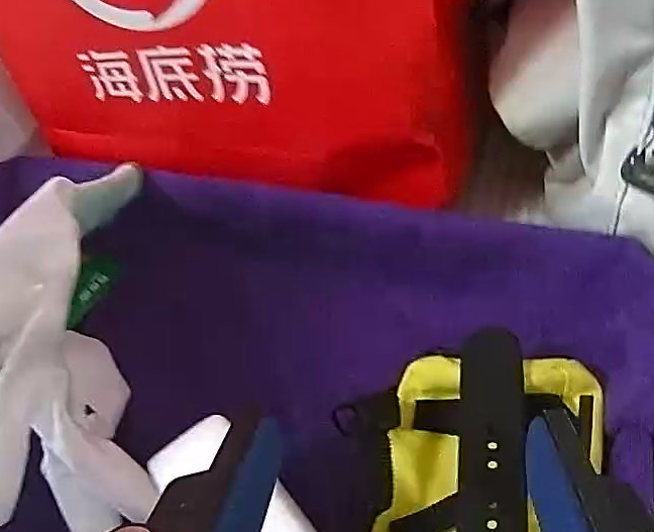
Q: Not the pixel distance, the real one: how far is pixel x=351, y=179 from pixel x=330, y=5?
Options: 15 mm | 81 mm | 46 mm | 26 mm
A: 81 mm
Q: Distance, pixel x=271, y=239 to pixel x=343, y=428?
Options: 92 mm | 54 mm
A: 92 mm
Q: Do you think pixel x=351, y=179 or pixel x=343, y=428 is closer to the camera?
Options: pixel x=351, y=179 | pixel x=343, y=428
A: pixel x=343, y=428
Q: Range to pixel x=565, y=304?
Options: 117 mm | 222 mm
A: 222 mm
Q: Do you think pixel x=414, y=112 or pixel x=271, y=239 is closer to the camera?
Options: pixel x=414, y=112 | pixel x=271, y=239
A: pixel x=414, y=112
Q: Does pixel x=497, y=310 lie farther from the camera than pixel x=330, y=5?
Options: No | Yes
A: Yes
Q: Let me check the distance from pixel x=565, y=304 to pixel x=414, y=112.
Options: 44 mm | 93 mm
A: 93 mm
